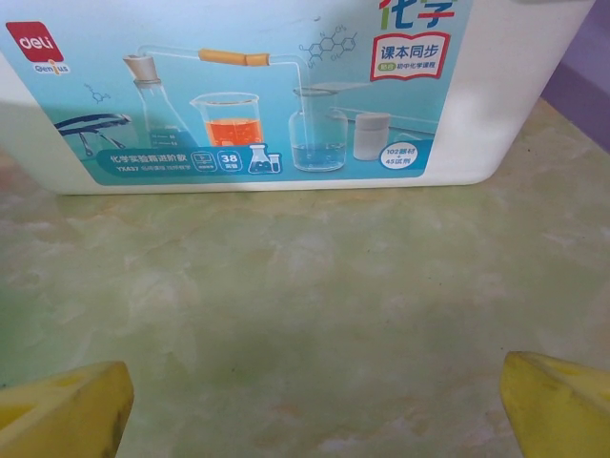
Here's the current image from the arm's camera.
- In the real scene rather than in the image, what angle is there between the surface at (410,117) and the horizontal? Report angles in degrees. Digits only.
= 86
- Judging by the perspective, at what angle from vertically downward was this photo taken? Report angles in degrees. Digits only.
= 40
